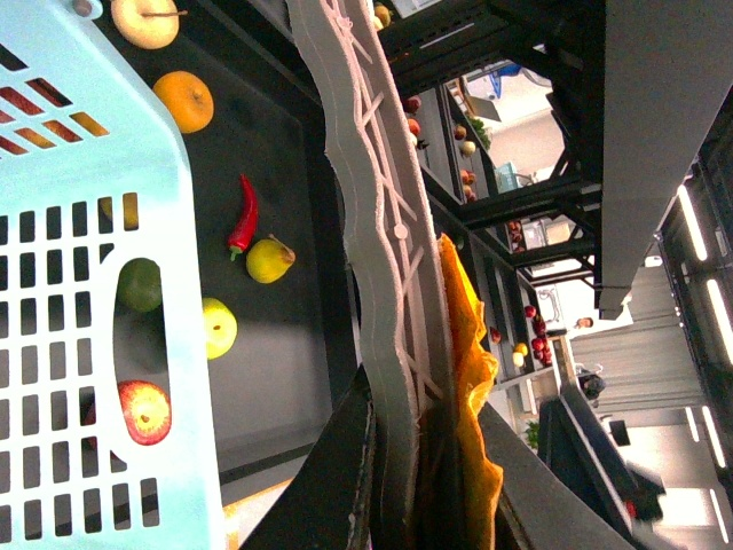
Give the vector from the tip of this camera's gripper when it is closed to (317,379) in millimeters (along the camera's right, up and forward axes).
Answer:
(-99, -166, 751)

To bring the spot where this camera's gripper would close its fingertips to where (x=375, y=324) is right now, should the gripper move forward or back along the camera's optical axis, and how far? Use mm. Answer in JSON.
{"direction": "back", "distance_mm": 23}

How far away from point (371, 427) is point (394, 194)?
42 mm

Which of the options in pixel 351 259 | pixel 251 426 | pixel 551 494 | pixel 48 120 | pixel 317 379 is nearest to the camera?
pixel 551 494

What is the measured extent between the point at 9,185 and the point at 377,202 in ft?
0.958

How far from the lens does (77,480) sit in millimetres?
252

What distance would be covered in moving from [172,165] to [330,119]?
22.7 centimetres

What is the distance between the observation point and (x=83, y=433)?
26.7 cm

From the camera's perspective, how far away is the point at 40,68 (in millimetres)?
205

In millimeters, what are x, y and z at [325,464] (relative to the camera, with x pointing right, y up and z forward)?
(-6, -27, 66)

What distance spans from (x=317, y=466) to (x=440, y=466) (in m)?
0.024

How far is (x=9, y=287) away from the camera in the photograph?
0.877 feet

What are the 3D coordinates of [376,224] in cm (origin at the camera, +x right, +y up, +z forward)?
(0.2, 1.0, 8.0)

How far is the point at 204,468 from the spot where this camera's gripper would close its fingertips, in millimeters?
196

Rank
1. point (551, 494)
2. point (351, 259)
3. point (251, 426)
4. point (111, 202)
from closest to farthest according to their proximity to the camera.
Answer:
point (551, 494), point (351, 259), point (111, 202), point (251, 426)

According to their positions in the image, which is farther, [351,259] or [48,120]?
[48,120]

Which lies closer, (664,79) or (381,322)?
(381,322)

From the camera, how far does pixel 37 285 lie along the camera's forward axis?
0.894 ft

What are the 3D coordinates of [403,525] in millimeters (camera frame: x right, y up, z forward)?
(6, -38, 70)

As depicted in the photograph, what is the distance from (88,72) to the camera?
21.4 cm

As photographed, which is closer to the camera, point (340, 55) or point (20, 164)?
point (340, 55)

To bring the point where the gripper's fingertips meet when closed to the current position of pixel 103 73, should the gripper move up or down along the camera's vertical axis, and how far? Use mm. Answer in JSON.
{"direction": "up", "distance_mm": 120}

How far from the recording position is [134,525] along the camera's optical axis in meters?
0.239

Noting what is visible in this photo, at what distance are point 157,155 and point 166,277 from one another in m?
0.076

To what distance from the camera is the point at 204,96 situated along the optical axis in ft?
2.118

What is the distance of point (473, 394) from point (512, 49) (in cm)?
102.9

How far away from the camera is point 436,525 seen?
72mm
